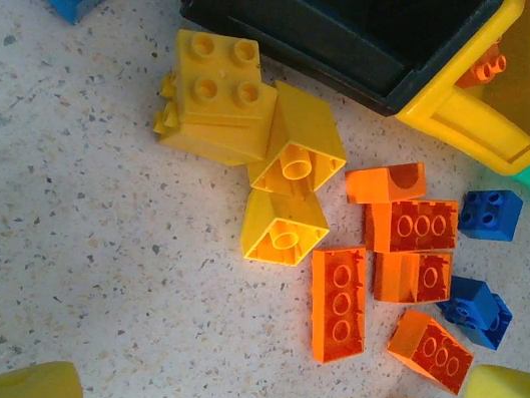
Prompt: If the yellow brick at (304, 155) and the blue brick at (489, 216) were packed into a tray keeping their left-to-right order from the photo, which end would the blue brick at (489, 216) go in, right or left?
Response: Right.

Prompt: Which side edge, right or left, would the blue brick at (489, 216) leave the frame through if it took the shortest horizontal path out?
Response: Right.

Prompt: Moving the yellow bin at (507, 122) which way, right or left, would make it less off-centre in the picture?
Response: Left.

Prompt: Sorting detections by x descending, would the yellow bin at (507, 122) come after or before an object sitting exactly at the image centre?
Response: Before.

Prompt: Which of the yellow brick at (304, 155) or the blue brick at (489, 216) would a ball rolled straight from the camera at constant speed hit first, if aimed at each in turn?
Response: The yellow brick.

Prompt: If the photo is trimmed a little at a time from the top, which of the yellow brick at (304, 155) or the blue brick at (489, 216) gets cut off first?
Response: The yellow brick.

